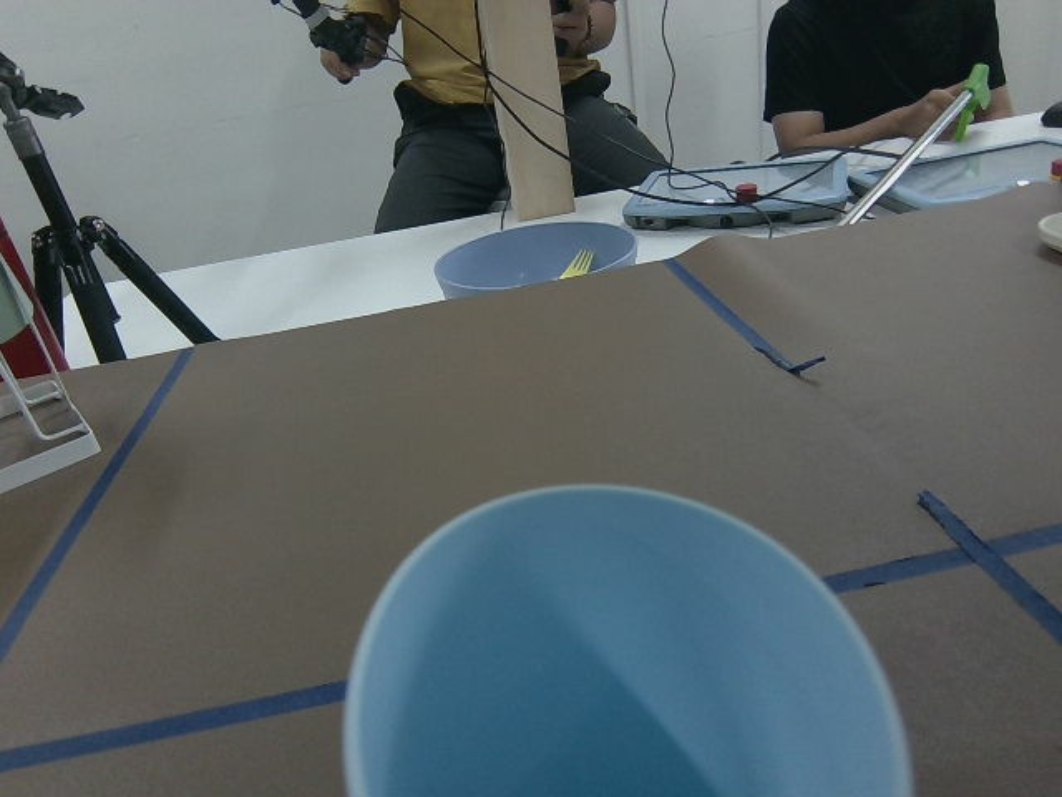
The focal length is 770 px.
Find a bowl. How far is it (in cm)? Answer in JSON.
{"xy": [521, 256], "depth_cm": 80.8}
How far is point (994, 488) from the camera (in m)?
0.332
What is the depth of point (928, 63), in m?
1.488
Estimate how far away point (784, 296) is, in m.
0.547
